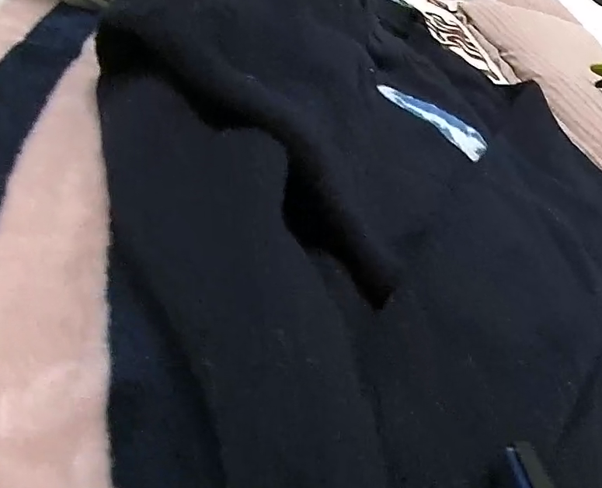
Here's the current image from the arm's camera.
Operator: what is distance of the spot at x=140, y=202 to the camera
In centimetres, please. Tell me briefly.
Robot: Roughly 12.7 cm from the viewpoint.
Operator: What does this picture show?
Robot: It shows a dark piece of clothing with a small blue and white print, laid on a fuzzy pink and navy blanket.
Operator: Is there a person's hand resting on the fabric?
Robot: No, there's no hand in view.
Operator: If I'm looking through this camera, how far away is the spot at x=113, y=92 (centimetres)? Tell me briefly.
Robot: Depth: 14.6 cm.
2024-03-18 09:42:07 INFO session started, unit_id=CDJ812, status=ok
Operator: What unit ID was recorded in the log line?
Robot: The unit ID recorded is CDJ812.
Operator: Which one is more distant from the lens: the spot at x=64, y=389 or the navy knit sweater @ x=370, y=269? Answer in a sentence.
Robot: That would be the navy knit sweater @ x=370, y=269.
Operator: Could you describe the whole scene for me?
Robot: A dark, nearly black garment is spread out over a soft pink and navy blanket, with one sleeve folded across it and a small blue and white patch of print showing. Beige ribbed fabric and a piece with a dark pattern on a pale background lie behind it at the top right. A dark object, perhaps part of the gripper, pokes in at the bottom right.
